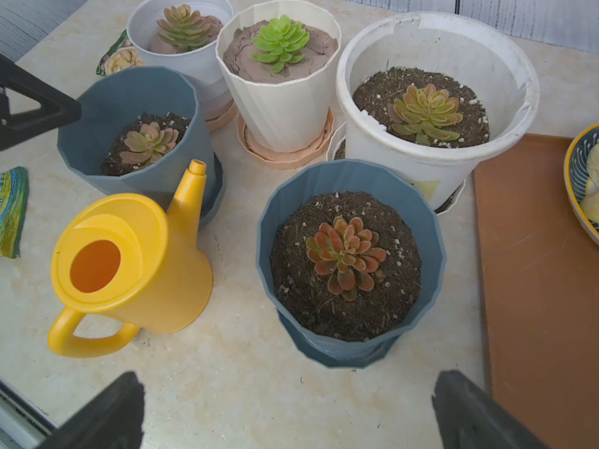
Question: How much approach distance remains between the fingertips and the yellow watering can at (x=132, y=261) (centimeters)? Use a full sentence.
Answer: The yellow watering can at (x=132, y=261) lies ahead of the gripper tips, along the gripper axis, by 12.7 cm.

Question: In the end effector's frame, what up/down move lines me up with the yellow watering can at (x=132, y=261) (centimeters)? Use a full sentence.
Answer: The gripper's vertical error to the yellow watering can at (x=132, y=261), expressed in its own frame, is 5.3 cm down.

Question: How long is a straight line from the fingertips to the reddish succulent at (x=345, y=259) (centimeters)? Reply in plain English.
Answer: Straight-line range from the fingertips to the reddish succulent at (x=345, y=259): 15.4 cm.

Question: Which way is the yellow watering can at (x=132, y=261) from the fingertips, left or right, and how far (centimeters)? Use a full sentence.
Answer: Laterally, the yellow watering can at (x=132, y=261) lies away from the gripper tips by 12.4 cm to the left.

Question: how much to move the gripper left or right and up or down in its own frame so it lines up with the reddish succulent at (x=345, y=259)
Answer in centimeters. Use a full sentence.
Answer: The alignment correction needed for the reddish succulent at (x=345, y=259) in the end effector's frame is 4.1 cm to the right and 5.7 cm down.

